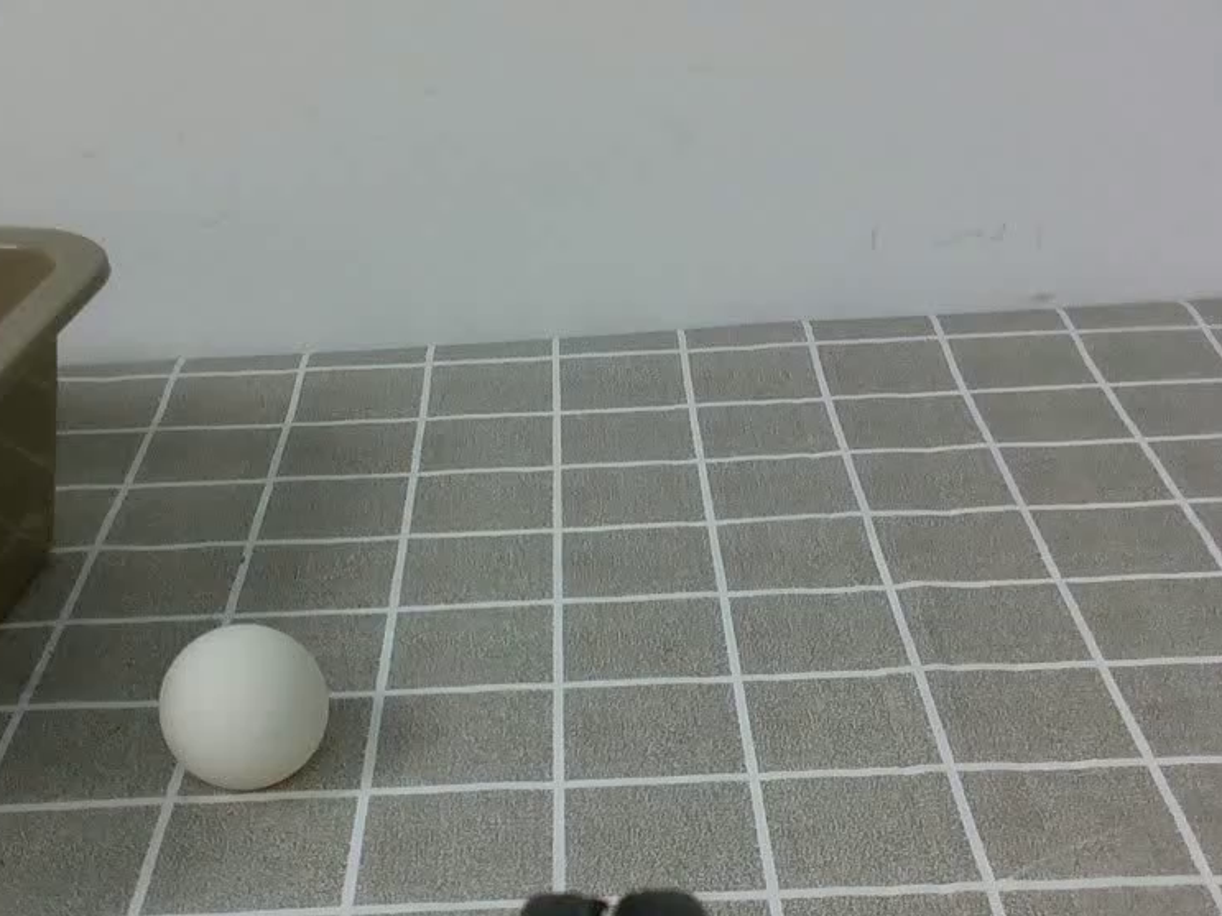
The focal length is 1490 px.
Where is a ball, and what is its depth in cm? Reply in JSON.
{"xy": [240, 696], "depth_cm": 35.4}
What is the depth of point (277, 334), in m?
0.58
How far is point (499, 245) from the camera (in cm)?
56.6
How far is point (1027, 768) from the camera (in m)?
0.37
